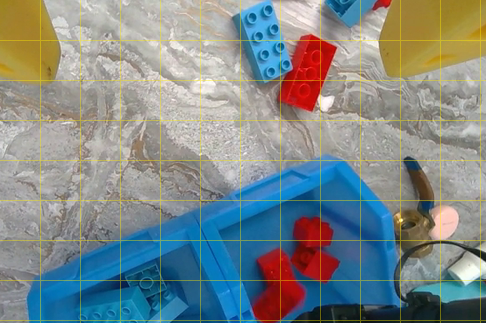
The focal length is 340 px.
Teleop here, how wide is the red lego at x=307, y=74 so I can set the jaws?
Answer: 3.4 cm.
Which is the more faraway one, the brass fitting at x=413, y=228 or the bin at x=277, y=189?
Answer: The brass fitting.
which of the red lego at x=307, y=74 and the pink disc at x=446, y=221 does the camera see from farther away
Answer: The pink disc.
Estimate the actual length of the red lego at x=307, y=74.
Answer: 6.6 cm.
